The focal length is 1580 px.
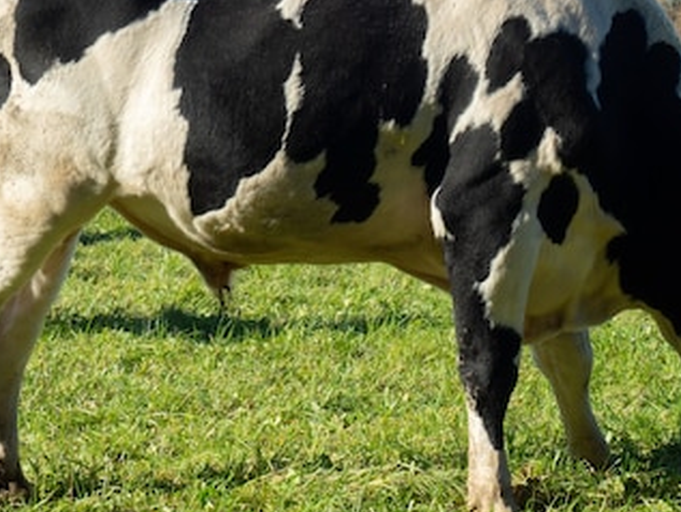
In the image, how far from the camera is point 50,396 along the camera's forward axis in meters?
8.02

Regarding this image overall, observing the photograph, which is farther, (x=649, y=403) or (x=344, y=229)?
(x=649, y=403)

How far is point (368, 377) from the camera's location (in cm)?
856

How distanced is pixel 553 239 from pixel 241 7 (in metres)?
1.48

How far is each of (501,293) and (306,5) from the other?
131 cm

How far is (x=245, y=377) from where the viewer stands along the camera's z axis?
8.47m

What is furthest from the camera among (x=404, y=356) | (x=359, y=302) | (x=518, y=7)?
(x=359, y=302)

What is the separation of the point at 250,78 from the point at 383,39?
520mm

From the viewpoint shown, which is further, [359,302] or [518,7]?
[359,302]

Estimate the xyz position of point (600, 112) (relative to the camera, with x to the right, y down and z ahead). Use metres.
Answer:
(0.97, -0.53, 5.86)

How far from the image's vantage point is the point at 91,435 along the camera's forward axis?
7216 millimetres

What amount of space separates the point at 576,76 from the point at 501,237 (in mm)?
660

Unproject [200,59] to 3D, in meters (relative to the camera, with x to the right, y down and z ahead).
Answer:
(-0.53, -0.75, 5.96)

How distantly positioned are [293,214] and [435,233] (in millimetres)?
550

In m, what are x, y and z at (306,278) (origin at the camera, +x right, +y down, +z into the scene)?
(-0.26, 0.17, 12.04)

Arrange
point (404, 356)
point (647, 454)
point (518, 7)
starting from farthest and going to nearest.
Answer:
point (404, 356)
point (647, 454)
point (518, 7)

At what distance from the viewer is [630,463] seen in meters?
6.67

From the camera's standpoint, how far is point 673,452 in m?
7.01

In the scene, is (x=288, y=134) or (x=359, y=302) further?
(x=359, y=302)

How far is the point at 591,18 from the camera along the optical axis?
595 cm

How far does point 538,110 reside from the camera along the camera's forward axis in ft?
19.0

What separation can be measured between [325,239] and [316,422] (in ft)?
4.98

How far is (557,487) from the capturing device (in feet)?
20.8
